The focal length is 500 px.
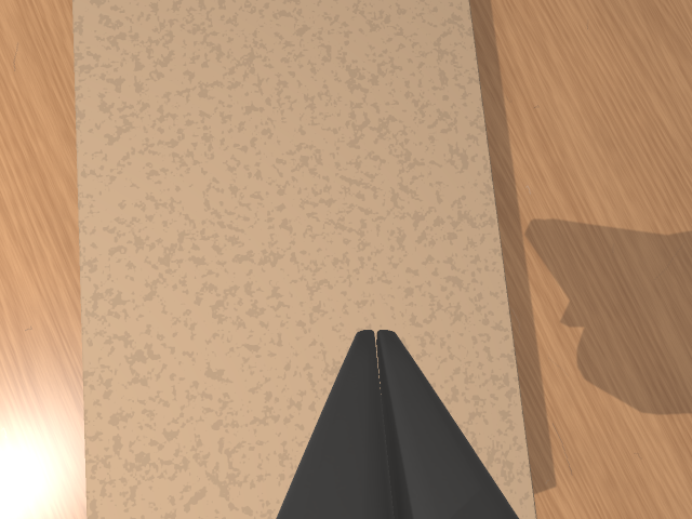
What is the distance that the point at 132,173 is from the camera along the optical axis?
0.664ft

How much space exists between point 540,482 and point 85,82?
262 millimetres

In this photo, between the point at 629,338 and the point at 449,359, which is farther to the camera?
the point at 629,338

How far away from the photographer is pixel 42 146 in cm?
22.2

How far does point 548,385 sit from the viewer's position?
0.231 m

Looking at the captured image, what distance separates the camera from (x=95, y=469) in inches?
7.36

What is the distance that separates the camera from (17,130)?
0.222m

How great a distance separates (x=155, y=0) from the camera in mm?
213

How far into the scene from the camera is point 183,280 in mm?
199

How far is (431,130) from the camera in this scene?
0.715 feet

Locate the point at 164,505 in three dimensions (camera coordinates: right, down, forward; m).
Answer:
(-0.068, 0.093, 0.188)

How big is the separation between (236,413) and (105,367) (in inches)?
2.11

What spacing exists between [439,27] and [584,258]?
0.422 ft

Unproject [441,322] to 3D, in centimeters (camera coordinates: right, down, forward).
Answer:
(4.0, 2.6, 20.7)

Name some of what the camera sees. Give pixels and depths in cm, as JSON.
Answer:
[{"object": "box", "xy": [278, 239], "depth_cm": 20.5}]

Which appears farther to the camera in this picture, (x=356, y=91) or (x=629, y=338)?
(x=629, y=338)

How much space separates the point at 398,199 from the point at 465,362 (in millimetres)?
74
